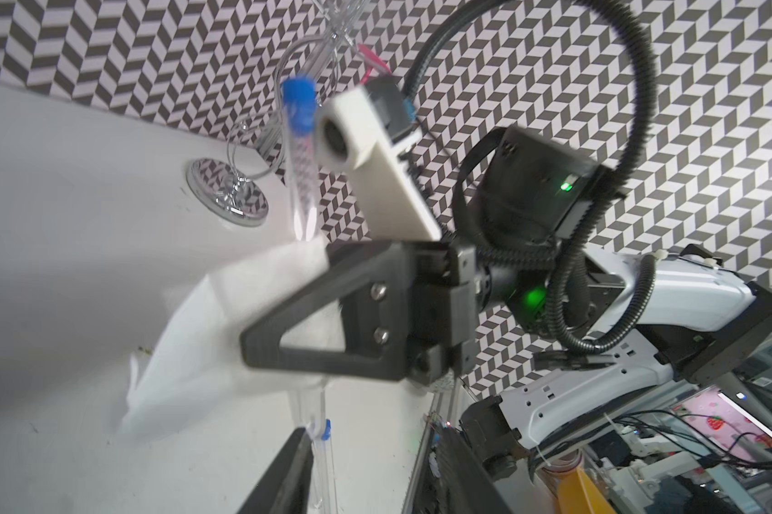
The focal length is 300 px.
My fingers vs the blue cap at <299, 88>: how far apart, left to right?
A) right 0.030 meters B) left 0.030 meters
Answer: B
How much more forward travel do the fingers need to be level with the blue cap at <299, 88>?
A) 0.115 meters B) 0.214 meters
Answer: A
Which vertical way does the arm shift, in its camera's picture, to aim straight at the blue cap at <299, 88>?
A) up B) down
Answer: A
